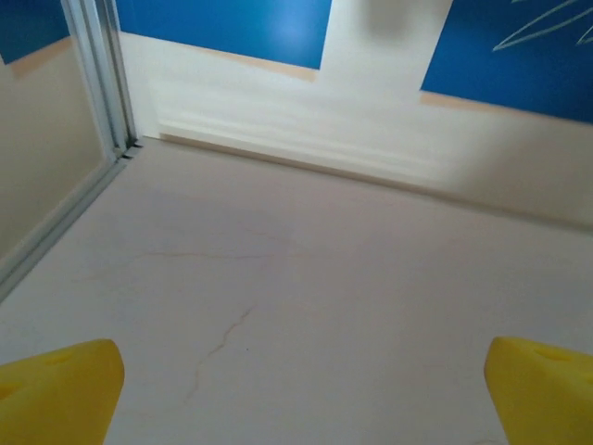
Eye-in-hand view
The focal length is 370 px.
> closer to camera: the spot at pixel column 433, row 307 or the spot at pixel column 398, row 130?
Closer: the spot at pixel column 433, row 307
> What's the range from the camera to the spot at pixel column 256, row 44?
43.5 cm or so.
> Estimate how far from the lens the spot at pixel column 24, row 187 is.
I'd estimate 38.9 cm.
